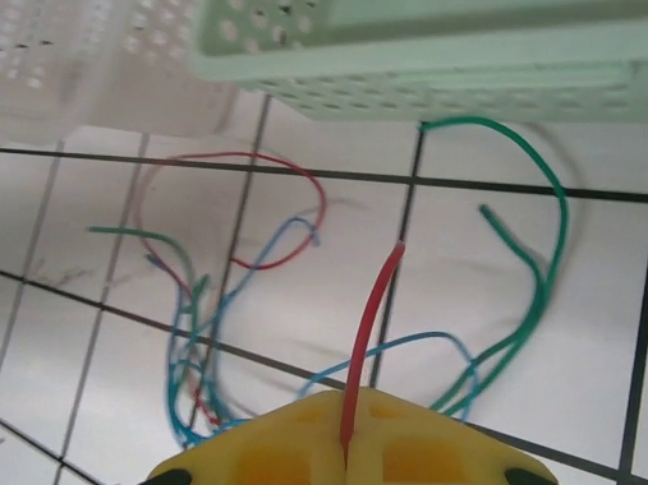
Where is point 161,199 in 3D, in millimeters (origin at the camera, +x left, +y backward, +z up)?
(103, -322, 27)

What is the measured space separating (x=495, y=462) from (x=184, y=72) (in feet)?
0.782

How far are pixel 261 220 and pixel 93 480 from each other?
189 mm

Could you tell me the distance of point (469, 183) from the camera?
221 millimetres

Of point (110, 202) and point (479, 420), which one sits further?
point (110, 202)

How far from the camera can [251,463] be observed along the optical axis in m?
0.071

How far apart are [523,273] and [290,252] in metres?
0.115

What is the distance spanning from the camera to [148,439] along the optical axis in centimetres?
28.9

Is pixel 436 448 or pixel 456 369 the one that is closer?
pixel 436 448

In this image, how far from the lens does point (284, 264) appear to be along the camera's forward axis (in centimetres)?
26.4

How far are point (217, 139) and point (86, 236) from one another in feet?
0.419

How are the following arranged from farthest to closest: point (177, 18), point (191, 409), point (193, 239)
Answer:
point (193, 239) > point (191, 409) > point (177, 18)

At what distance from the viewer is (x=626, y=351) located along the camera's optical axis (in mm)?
179

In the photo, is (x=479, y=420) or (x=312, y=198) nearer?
(x=479, y=420)

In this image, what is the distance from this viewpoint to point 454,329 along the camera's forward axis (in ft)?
0.697

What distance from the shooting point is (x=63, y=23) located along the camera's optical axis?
0.393 meters

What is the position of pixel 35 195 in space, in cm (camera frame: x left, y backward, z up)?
(22.8, -40.0, 3.7)

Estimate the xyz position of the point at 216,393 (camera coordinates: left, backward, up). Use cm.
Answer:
(5.7, -27.1, -8.0)

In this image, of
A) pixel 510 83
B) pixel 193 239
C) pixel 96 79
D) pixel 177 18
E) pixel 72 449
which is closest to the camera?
pixel 510 83

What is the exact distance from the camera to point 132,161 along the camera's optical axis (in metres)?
0.345

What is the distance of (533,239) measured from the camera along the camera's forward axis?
203mm

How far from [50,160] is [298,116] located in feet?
0.770

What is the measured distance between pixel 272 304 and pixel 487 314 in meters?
0.109
